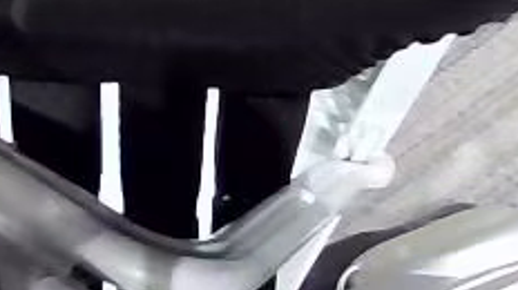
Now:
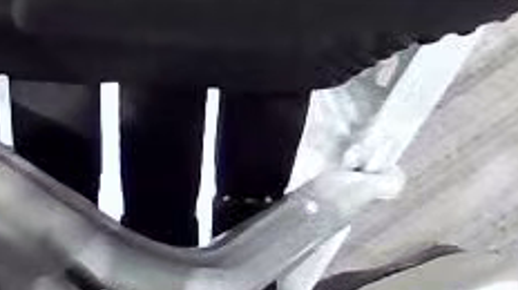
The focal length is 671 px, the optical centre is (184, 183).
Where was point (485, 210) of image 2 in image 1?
[499, 167]
